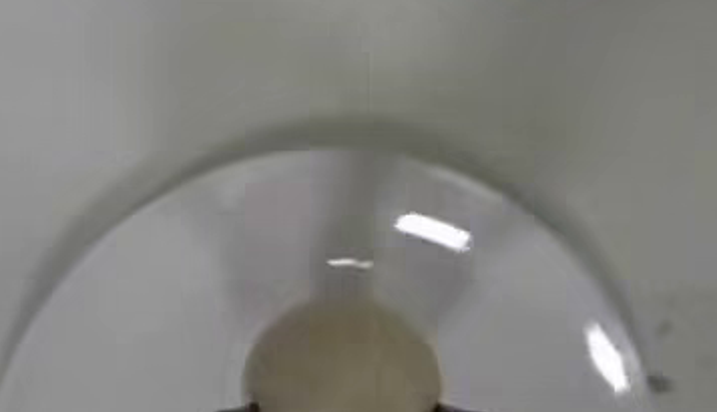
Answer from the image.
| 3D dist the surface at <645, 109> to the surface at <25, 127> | 31.3 cm. |
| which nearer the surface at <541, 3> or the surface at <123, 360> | The surface at <123, 360>. |
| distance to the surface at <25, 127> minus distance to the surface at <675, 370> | -4.7 cm. |
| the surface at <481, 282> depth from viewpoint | 32.8 cm. |
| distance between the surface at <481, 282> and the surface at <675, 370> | 11.9 cm. |
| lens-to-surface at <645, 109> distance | 36.8 cm. |
